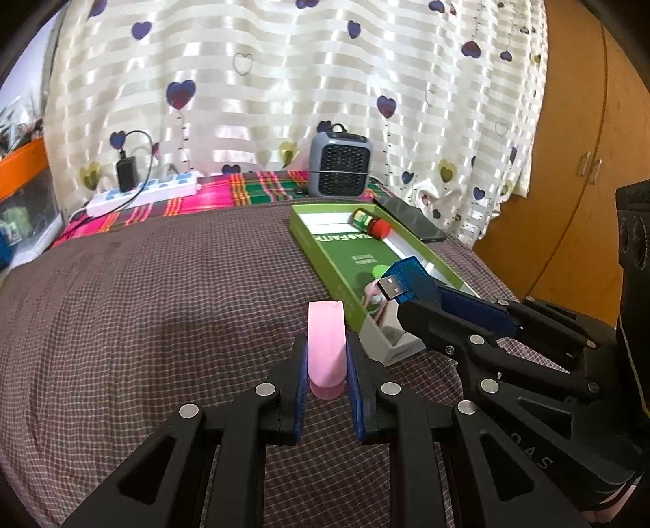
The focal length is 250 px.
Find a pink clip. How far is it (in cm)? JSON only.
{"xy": [326, 345], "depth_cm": 10.4}
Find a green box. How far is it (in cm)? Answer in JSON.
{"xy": [325, 260], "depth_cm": 26.0}
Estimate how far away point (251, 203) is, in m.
0.41
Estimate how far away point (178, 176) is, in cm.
42.5
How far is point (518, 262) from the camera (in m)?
0.77
